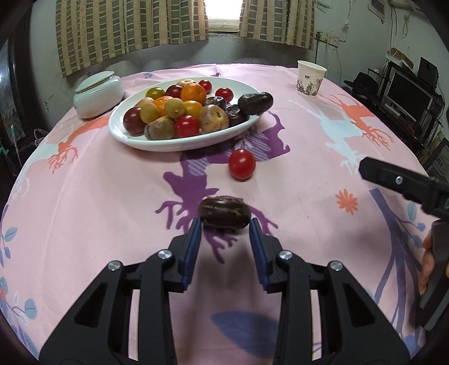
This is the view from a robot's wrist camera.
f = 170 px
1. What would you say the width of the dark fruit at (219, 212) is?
24mm
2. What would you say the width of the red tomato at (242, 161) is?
27mm
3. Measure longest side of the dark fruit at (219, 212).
38mm
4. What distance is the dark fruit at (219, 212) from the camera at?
117mm
